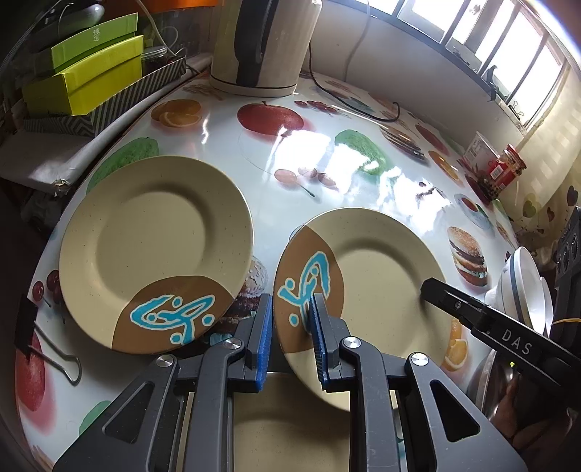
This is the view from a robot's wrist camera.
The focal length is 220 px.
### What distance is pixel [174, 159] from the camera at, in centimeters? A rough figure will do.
It's 16 centimeters away.

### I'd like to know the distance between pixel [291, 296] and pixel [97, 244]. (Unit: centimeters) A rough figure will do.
Close to 14 centimeters.

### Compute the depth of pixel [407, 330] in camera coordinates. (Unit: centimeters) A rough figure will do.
Pixel [407, 330] sits about 14 centimeters away.

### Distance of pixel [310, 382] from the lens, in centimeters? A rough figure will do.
About 10 centimeters from the camera.

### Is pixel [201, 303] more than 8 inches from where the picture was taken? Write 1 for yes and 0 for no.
0

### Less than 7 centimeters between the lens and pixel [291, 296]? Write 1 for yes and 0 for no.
0

